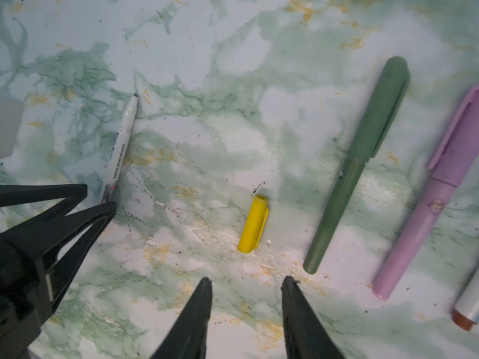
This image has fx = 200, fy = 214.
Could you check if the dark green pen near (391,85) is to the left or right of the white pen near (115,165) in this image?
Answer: right
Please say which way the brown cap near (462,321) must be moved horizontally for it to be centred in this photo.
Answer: left
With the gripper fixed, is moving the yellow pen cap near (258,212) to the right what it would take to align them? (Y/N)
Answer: N
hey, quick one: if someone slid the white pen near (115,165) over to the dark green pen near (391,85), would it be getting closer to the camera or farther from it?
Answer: closer
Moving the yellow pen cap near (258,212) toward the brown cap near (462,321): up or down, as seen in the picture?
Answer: down
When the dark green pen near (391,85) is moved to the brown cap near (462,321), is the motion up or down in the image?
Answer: down
